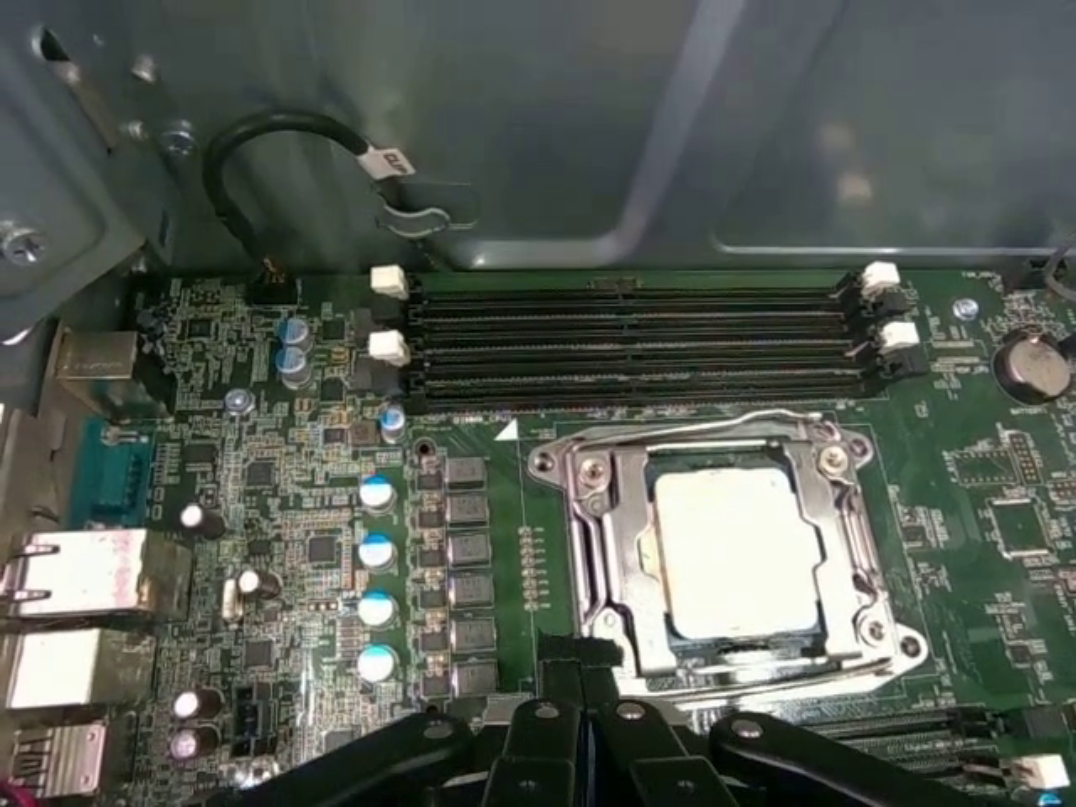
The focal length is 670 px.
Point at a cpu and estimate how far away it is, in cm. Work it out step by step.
Position in the image: (737, 550)
Endpoints: (733, 468), (745, 635)
Size in the image = √((745 − 733)² + (635 − 468)²) = 167 px
True size ≈ 4.4 cm
Distance = focal length × true size ÷ size in the image = 670 × 4.4 ÷ 167 = 17.7 cm
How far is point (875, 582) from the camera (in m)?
0.178
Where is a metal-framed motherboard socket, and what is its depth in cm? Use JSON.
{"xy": [592, 506], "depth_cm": 18.1}
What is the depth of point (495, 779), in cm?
9.1
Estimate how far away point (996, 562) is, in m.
0.191
